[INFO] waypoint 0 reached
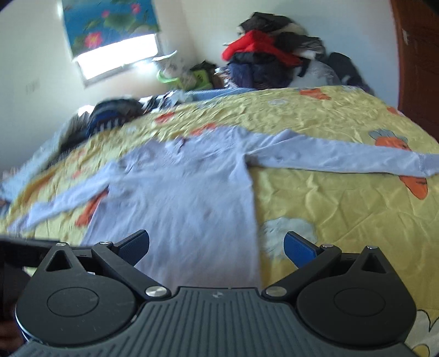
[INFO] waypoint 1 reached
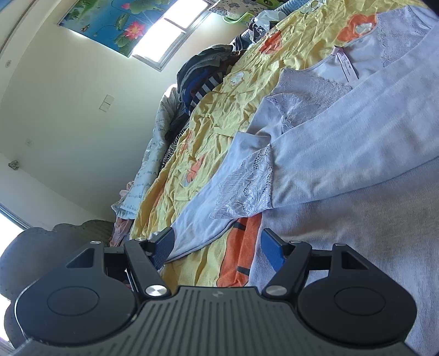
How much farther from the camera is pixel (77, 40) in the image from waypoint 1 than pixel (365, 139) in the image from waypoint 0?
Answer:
42.1 inches
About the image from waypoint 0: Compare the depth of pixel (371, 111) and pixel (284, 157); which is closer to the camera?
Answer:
Pixel (284, 157)
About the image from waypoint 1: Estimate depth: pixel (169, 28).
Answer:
~67.1 inches
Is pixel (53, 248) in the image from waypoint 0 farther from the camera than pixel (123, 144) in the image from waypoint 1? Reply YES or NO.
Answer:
NO
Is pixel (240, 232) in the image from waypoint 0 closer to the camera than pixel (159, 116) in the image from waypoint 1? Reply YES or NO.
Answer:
YES
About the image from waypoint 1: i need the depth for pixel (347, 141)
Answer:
~5.6 inches
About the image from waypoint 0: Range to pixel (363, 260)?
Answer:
~2.5 inches
